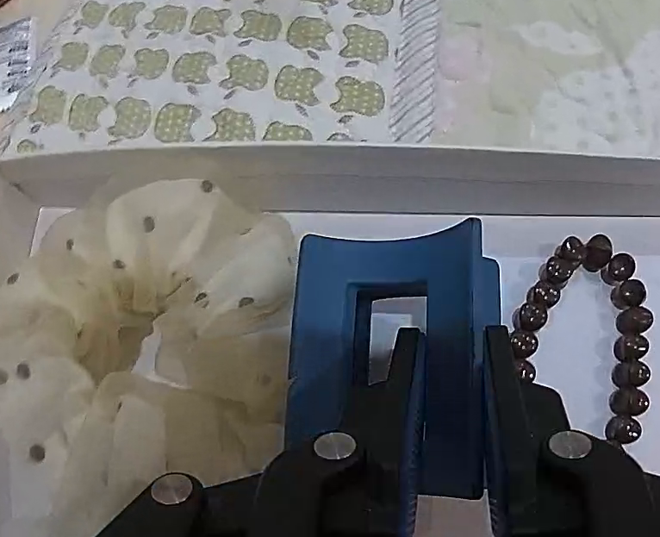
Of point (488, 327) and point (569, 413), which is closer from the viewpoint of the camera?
point (488, 327)

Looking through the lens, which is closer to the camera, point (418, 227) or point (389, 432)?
point (389, 432)

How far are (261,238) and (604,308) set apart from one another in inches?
4.33

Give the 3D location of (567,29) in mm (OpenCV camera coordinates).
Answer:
(101, -104, 197)

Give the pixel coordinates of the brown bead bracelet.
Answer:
(588, 327)

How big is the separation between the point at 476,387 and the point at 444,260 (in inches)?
1.24

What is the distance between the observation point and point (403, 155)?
0.478 ft

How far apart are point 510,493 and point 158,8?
0.231 m

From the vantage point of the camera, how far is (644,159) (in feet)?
0.453

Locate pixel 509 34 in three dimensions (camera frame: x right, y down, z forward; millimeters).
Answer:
(73, -99, 198)

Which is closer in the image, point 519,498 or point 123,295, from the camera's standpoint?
point 519,498

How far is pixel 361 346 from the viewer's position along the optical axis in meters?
0.132

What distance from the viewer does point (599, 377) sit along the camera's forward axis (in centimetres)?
14.9

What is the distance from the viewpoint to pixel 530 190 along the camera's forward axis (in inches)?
6.13

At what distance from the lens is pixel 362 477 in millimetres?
78

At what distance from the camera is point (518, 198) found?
15.9 cm

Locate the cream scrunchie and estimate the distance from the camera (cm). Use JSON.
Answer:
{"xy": [109, 318], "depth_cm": 13.2}

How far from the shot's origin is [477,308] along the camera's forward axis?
4.87 inches

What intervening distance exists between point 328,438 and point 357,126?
130 mm
